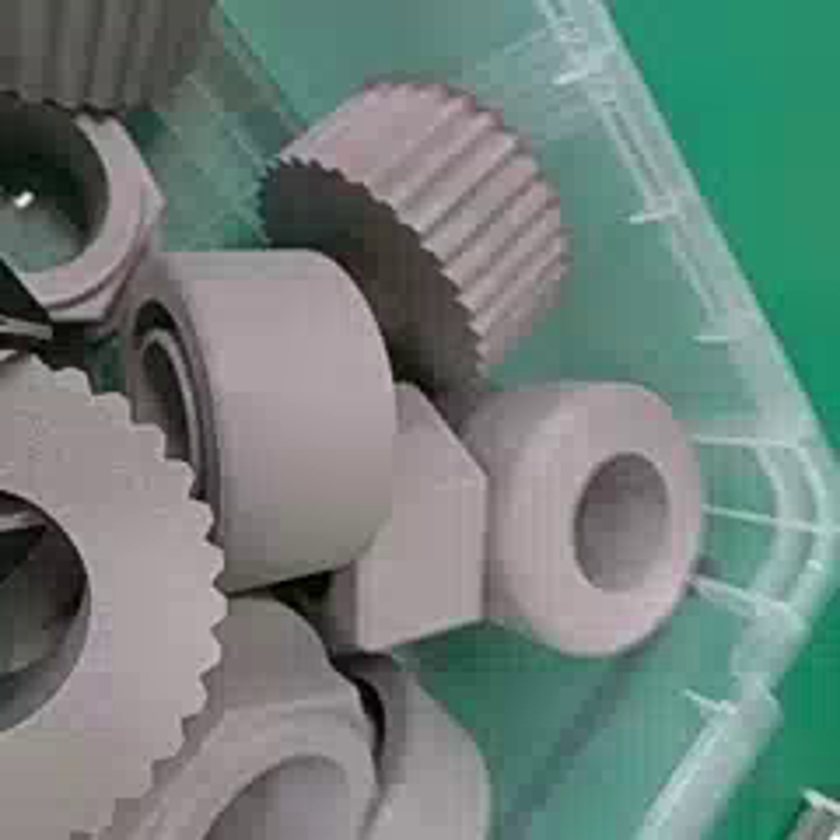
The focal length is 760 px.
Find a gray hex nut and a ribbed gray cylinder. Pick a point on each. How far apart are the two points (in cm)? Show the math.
Gray hex nut: at (131, 211), depth ~ 22.6 cm
Ribbed gray cylinder: at (484, 211), depth ~ 22.5 cm
Offset across the image ~ 10.6 cm
Depth offset = 22.6 - 22.5 = 0.1 cm
Distance = sqrt(offset across the image**2 + depth offset**2) = sqrt(10.6**2 + 0.1**2) = 10.6 cm
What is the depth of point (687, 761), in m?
0.24
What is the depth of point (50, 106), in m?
0.22
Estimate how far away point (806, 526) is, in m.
0.27
